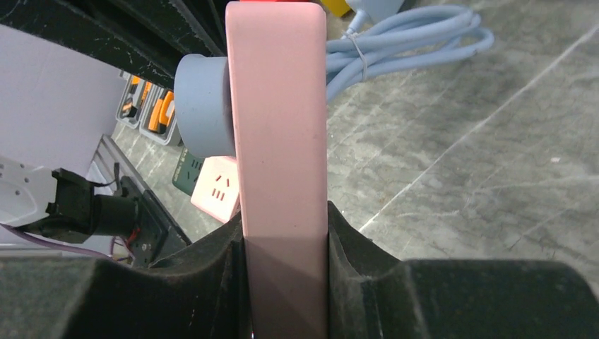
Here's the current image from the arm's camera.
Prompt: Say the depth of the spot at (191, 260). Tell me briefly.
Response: Somewhere near 7.6 centimeters.

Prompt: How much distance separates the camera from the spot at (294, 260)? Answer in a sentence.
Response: The camera is 9.7 centimeters from the spot at (294, 260).

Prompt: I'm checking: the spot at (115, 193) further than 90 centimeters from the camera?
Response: no

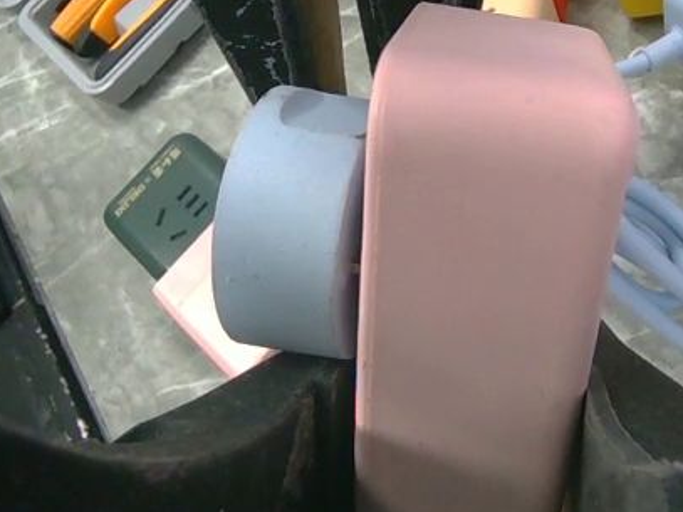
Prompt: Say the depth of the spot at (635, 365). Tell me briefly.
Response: Somewhere near 9.3 centimeters.

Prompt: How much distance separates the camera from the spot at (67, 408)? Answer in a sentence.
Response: The camera is 40.3 centimeters from the spot at (67, 408).

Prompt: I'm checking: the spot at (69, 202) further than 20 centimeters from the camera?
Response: yes

